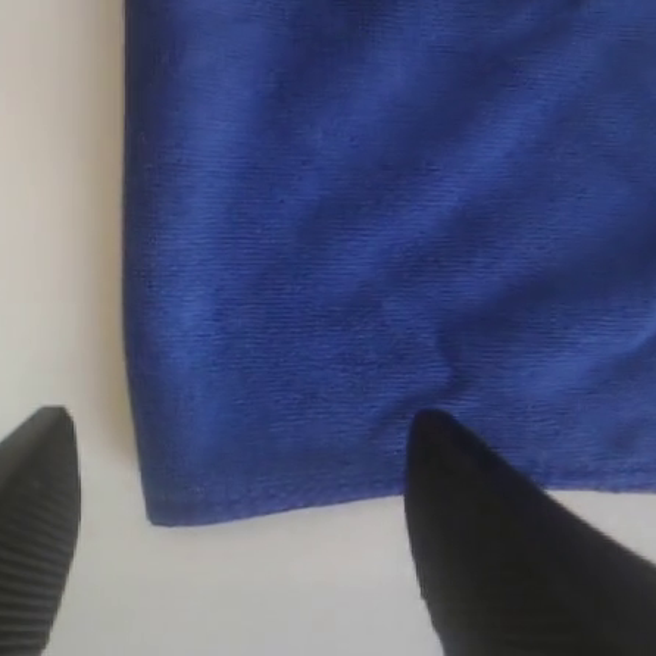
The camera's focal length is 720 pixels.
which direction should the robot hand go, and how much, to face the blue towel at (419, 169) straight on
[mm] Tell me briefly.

Roughly 45 mm to the right and 34 mm up.

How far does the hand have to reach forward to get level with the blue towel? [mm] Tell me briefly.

Looks like 79 mm.

